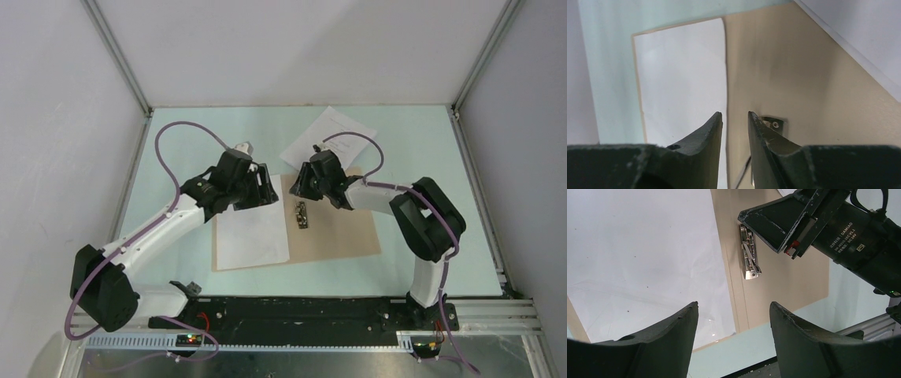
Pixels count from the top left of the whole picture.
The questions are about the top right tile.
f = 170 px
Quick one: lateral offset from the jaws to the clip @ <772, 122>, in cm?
4.0 cm to the right or so.
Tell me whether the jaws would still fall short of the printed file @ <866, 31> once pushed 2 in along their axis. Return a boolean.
false
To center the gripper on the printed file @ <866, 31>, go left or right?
Should be right.
